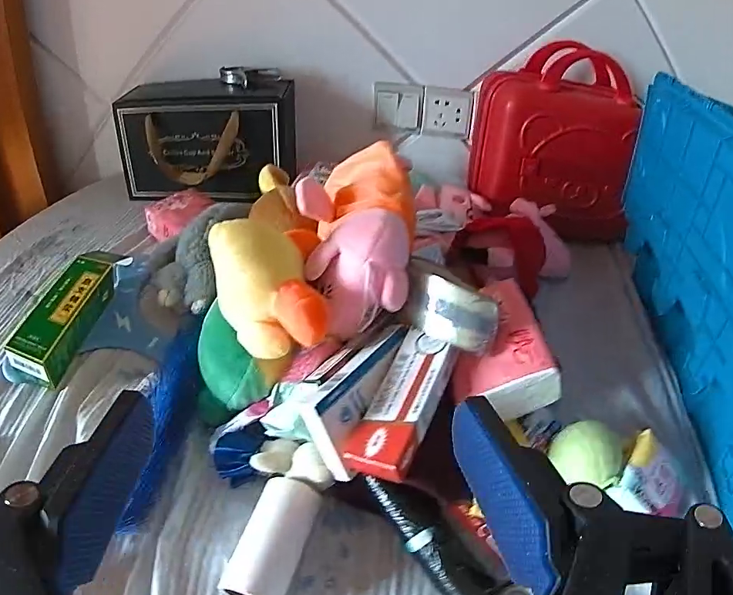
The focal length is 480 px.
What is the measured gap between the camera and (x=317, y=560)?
12.78 inches

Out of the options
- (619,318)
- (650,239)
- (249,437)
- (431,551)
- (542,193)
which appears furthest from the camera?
(542,193)

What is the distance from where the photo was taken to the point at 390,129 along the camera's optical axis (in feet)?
2.472

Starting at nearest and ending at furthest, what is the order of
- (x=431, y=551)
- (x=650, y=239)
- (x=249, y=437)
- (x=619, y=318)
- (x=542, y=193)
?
1. (x=431, y=551)
2. (x=249, y=437)
3. (x=650, y=239)
4. (x=619, y=318)
5. (x=542, y=193)

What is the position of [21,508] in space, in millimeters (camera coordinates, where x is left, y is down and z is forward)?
(59, 39, 61)

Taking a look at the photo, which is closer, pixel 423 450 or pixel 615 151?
pixel 423 450

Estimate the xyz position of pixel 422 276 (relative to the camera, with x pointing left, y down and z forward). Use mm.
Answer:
(-45, -17, 380)

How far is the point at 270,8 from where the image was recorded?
0.626 meters

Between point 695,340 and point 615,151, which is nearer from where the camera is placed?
point 695,340

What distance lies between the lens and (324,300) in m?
0.347

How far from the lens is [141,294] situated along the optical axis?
528 mm

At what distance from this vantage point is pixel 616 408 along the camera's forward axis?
451 mm

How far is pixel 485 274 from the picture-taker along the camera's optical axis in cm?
53.2

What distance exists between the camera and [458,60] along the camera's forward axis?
0.679 meters

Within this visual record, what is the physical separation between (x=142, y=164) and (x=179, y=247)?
26.8cm

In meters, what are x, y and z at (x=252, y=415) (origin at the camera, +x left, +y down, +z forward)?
(0.091, 0.097, 0.371)

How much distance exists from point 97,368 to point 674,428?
0.622 meters

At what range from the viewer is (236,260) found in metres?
0.337

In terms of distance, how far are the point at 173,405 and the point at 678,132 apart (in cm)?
60.0

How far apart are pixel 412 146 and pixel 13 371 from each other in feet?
2.221

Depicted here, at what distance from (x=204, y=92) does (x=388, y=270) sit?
0.465m

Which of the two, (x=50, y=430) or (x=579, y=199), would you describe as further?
(x=579, y=199)

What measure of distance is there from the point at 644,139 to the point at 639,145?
0.69 inches
